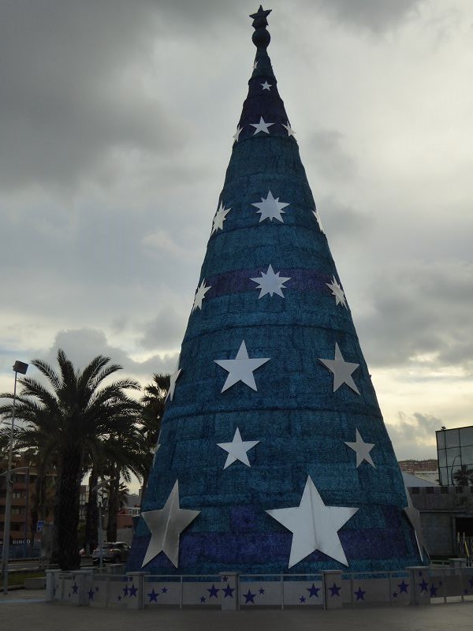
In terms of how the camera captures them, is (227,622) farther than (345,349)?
No

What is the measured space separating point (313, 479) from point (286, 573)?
2597 mm

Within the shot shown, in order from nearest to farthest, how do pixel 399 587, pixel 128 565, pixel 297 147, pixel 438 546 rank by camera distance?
pixel 399 587 → pixel 128 565 → pixel 297 147 → pixel 438 546

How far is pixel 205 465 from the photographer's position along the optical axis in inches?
796

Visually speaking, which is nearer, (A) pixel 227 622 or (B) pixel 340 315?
(A) pixel 227 622

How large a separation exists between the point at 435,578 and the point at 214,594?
592cm

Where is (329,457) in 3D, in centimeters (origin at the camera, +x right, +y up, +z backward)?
(261, -401, -1997)

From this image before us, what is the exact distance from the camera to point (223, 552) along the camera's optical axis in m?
18.9

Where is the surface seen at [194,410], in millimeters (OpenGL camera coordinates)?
(-1271, -2864, -21344)

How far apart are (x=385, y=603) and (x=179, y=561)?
564cm

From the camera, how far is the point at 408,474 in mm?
66375

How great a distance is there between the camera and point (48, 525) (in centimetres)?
4325

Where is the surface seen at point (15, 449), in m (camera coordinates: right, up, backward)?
(-12.22, -7.38, -39.12)

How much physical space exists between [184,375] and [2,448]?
2084 centimetres

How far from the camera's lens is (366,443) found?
20.9 m

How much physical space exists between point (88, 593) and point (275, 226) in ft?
40.7

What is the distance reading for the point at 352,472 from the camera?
20.1 metres

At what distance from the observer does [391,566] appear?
1945cm

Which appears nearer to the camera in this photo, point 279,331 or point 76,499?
point 279,331

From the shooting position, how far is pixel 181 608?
56.8ft

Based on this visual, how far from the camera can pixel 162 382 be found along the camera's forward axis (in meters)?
50.7

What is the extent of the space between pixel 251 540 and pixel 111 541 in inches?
1694

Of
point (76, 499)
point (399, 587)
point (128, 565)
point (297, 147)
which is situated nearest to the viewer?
point (399, 587)
